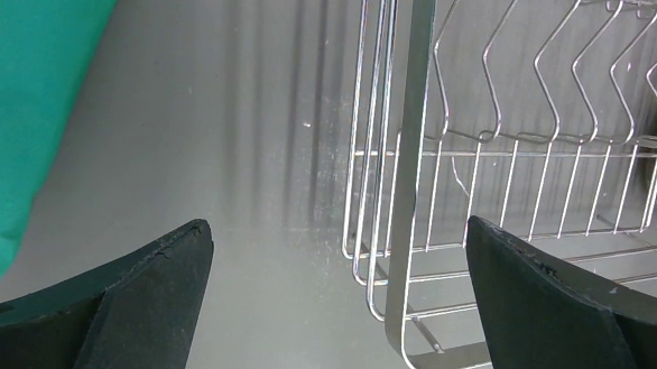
Which direction, left or right, aligns the end effector with the dish rack at [416, 127]? Right
i need the depth for the dish rack at [416, 127]
(Unit: millimeters) Roughly is fine. Around 163mm
